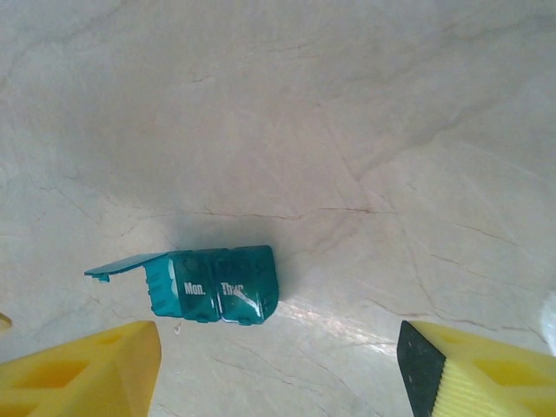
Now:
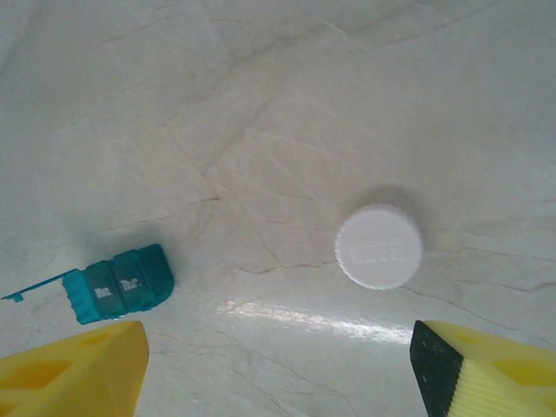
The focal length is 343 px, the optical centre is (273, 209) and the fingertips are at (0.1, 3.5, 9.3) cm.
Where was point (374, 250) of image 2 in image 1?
out of view
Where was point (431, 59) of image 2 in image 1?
out of view
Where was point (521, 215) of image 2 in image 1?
out of view
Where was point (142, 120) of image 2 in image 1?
[288, 93]
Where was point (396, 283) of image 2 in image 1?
out of view
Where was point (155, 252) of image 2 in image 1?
[267, 257]
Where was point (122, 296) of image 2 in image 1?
[218, 300]
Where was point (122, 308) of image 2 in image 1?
[214, 313]
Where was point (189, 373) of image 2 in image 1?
[267, 400]
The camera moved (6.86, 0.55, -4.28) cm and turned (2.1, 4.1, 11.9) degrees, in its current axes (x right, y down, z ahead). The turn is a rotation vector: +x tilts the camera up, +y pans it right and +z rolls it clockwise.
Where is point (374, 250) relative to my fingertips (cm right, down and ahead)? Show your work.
Match in image 1: out of view, so can't triangulate
Estimated depth ≈ 16.6 cm
Right of the camera = (x - centre x) × depth / focal length = (374 - 273) × 16.6 / 343 = 4.9 cm
Down from the camera = (y - centre y) × depth / focal length = (250 - 209) × 16.6 / 343 = 2.0 cm
Offset = (right, down, depth) - fingertips = (4.9, 2.0, 16.6) - (0.1, 3.5, 9.3) = (4.8, -1.5, 7.3) cm
Would closing now pinch that exact spot? no
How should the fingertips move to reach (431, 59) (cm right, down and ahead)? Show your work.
Match in image 1: out of view, so can't triangulate
Estimated depth ≈ 15.4 cm
Right of the camera = (x - centre x) × depth / focal length = (431 - 273) × 15.4 / 343 = 7.1 cm
Down from the camera = (y - centre y) × depth / focal length = (59 - 209) × 15.4 / 343 = -6.7 cm
Offset = (right, down, depth) - fingertips = (7.1, -6.7, 15.4) - (0.1, 3.5, 9.3) = (7.0, -10.2, 6.1) cm
Would closing now pinch that exact spot? no
